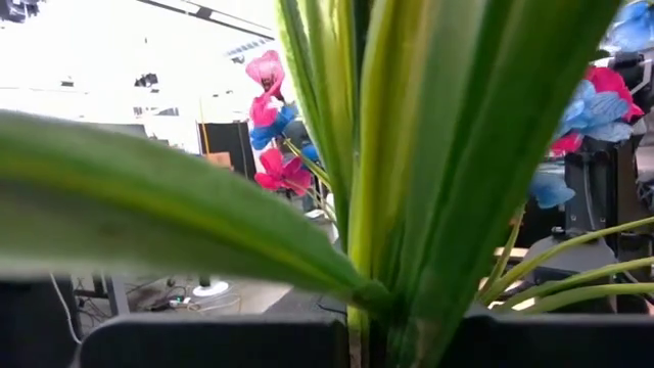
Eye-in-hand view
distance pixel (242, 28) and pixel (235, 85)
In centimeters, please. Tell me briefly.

Somewhere around 174 cm.

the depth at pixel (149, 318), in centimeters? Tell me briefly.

Its depth is about 4 cm.

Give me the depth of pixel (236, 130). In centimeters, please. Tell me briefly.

Approximately 472 cm.

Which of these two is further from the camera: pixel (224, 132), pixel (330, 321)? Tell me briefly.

Pixel (224, 132) is further.

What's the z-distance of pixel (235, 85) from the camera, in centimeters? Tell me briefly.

I'd say 484 cm.

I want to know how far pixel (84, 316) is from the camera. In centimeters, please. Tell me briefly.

About 241 cm from the camera.

